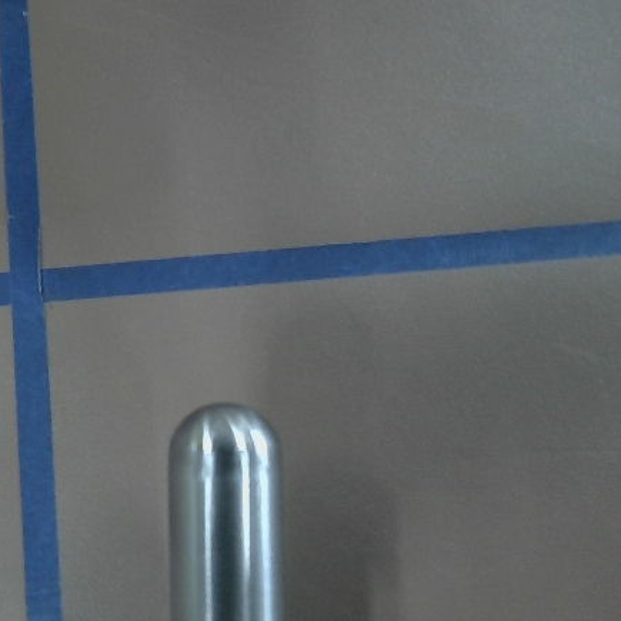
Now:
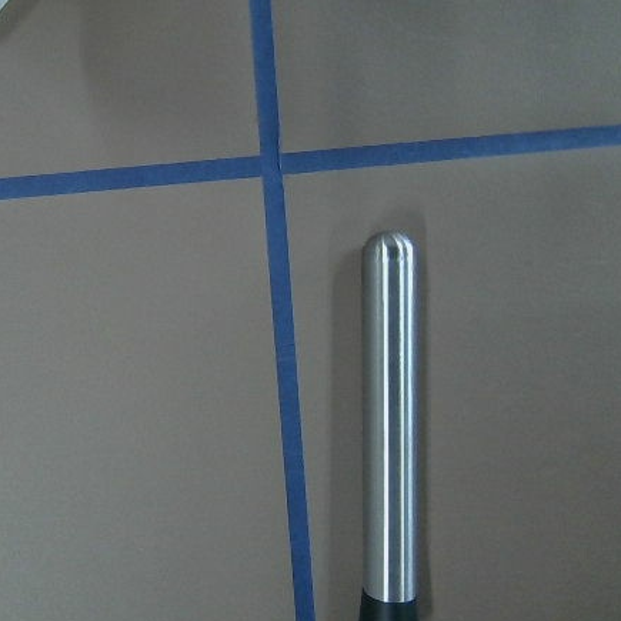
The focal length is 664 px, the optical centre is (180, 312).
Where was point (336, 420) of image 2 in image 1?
out of view
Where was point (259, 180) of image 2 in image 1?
[6, 310]
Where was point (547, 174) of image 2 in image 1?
[484, 303]
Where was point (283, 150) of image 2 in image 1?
[45, 264]
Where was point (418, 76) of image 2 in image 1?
[260, 151]
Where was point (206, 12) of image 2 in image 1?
out of view
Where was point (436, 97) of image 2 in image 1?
[289, 183]
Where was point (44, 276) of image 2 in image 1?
out of view
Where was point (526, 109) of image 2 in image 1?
[438, 199]
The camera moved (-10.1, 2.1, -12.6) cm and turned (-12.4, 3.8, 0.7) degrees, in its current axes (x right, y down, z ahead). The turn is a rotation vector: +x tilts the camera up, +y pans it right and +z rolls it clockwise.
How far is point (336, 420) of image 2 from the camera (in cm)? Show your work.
In image 1: out of view, so can't triangulate
Depth ≈ 32.6 cm
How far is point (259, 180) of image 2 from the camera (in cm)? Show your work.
In image 1: (6, 310)
Lens distortion: small
With the camera's turn undone = (6, 310) rotated by (12.4, -3.8, -0.7) degrees = (-48, 165)
Disparity in x = -48 - 259 = -307 px
Pixels from centre = -48 - 180 = -228 px
Depth = (focal length × move right - pixels from centre × move ahead) / disparity = (664 × (-10.1) - (-228) × (-12.6)) / (-307) = (-6706.4 - 2872.8) / (-307) = -9579.2 / (-307) = 31.2 cm
